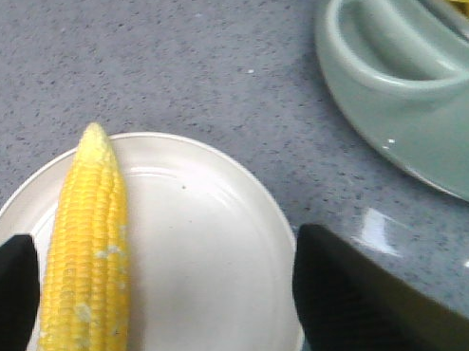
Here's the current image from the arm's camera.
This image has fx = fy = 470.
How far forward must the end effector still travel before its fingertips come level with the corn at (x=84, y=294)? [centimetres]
Around 9.6 cm forward.
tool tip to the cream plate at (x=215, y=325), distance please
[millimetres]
About 173 mm straight-line.
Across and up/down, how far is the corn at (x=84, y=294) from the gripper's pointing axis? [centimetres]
In the end effector's frame, pointing the fingers straight at the corn at (x=84, y=294) calls for a shift of 4.1 cm to the left and 9.2 cm down.
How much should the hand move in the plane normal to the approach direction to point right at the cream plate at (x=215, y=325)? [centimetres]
The gripper should go 3.0 cm to the right and 12.8 cm down.
